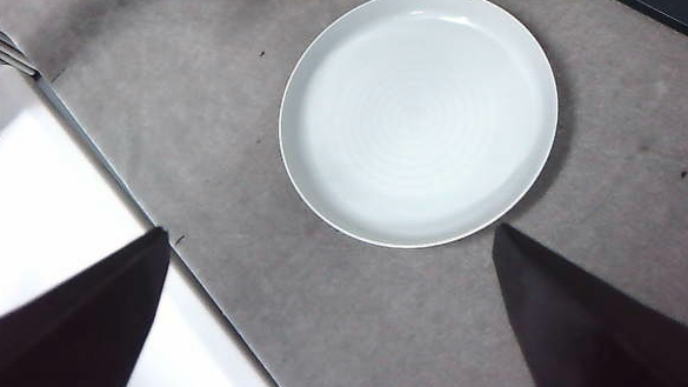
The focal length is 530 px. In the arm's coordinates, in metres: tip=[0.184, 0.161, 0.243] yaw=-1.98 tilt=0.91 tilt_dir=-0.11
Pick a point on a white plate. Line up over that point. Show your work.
White plate: pixel (419, 118)
Spot straight below the gripper: (464, 334)
Offset right in the image: about -0.014 m
Offset up in the image: about 0.136 m
Image right, in the arm's axes = (cos(yaw), sin(yaw)) = (cos(-1.98), sin(-1.98)) = (-0.398, -0.917)
Image up, in the arm's axes = (-sin(yaw), cos(yaw)) = (0.917, -0.398)
Move = offset right * image right + offset up * image up = -0.014 * (-0.398, -0.917) + 0.136 * (0.917, -0.398) = (0.130, -0.041) m
Target = tip + move = (0.184, 0.161) + (0.130, -0.041) = (0.314, 0.120) m
Distance to move = sqrt(0.130^2 + (-0.041)^2) = 0.136 m
Lined up before the move (within 0.02 m)? 0.136 >= 0.02, so no
